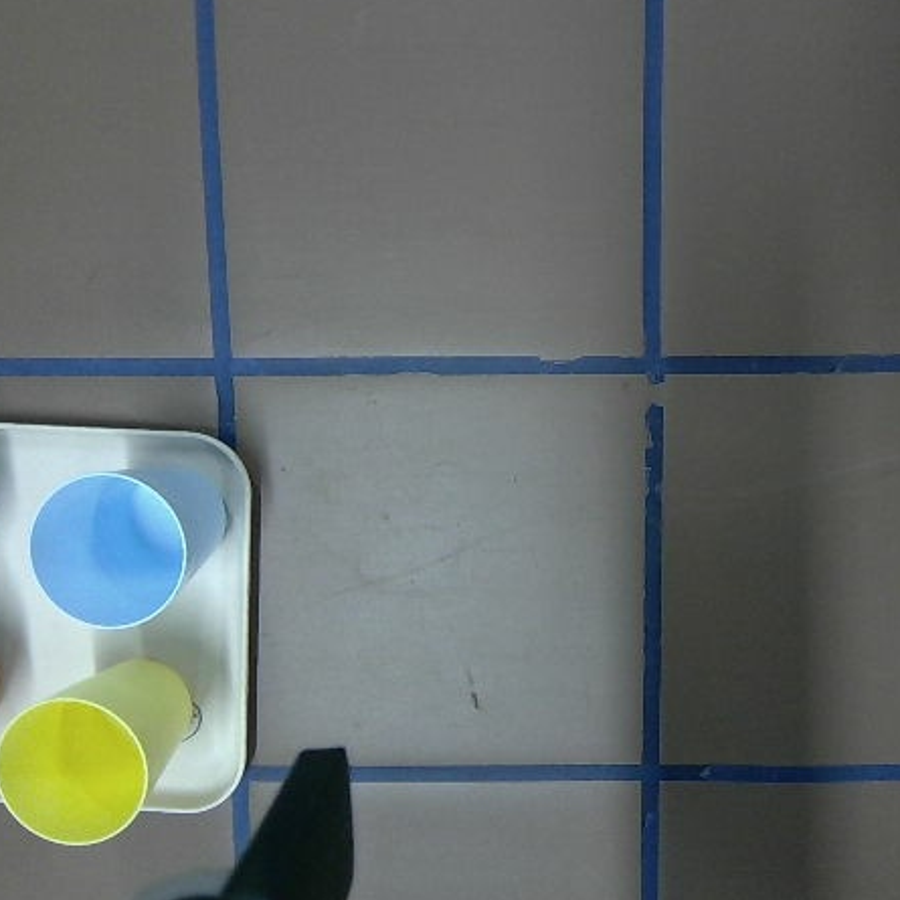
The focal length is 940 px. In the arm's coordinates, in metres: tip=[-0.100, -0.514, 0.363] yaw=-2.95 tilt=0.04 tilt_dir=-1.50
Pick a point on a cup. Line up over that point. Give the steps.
Cup: pixel (120, 538)
Where the gripper would land: (584, 480)
Offset right in the picture ≈ -0.250 m
Offset up in the picture ≈ -0.022 m
Picture right, in the arm's axes = (cos(yaw), sin(yaw)) = (cos(-2.95), sin(-2.95)) = (-0.982, -0.190)
Picture up, in the arm's axes = (-sin(yaw), cos(yaw)) = (0.190, -0.982)
Move = offset right · picture right + offset up · picture up = -0.250 · (-0.982, -0.190) + (-0.022) · (0.190, -0.982) = (0.241, 0.069) m
New position = tip + move = (-0.100, -0.514) + (0.241, 0.069) = (0.141, -0.445) m
Length of the move = √(0.241² + 0.069²) = 0.251 m
Lined up to begin with (within 0.02 m)? 0.251 ≥ 0.02, so no
